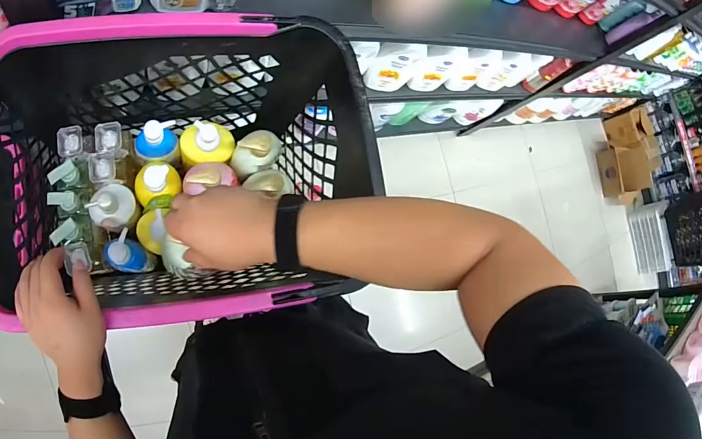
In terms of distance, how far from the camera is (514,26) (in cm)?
88.9

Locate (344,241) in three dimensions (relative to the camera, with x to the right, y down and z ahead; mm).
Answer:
(-5, 18, 326)

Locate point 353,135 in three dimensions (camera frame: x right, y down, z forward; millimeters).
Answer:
(3, -114, 525)

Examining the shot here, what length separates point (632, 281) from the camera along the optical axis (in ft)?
7.369

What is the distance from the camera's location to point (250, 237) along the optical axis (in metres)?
0.335

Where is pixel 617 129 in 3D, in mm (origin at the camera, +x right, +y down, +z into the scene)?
(1718, -518, 2054)

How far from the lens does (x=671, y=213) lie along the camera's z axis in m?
1.961

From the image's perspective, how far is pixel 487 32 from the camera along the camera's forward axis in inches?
34.29

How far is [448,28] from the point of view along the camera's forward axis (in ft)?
2.732

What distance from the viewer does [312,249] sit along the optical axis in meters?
0.337

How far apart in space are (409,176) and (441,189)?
6.07 inches

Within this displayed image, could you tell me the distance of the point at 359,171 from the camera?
0.521 m

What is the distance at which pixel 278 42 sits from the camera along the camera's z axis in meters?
0.518

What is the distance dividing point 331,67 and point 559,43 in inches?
33.72
